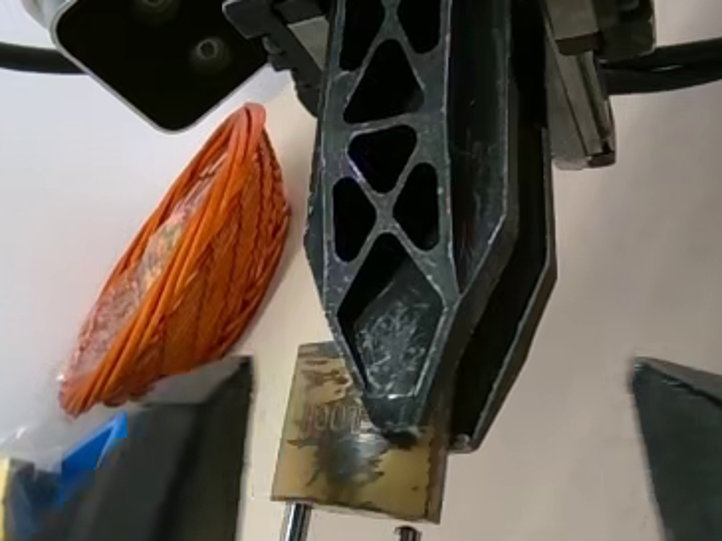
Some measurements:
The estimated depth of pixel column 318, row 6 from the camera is 13 centimetres.
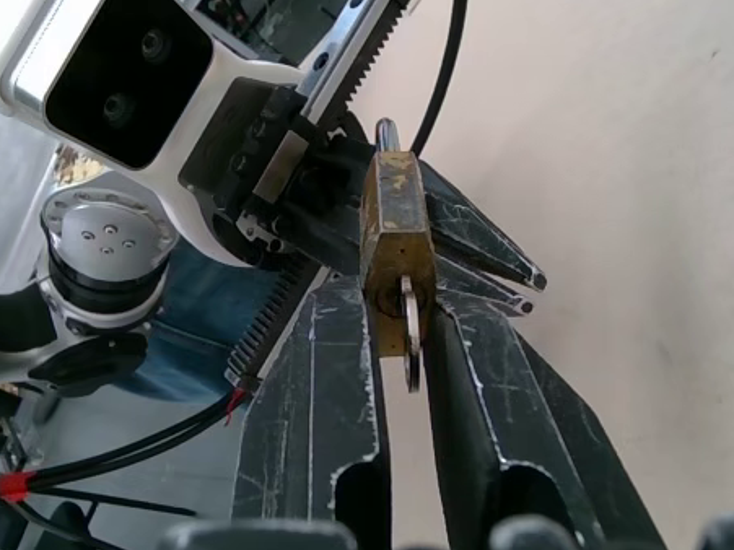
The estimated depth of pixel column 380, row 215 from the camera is 10 centimetres.
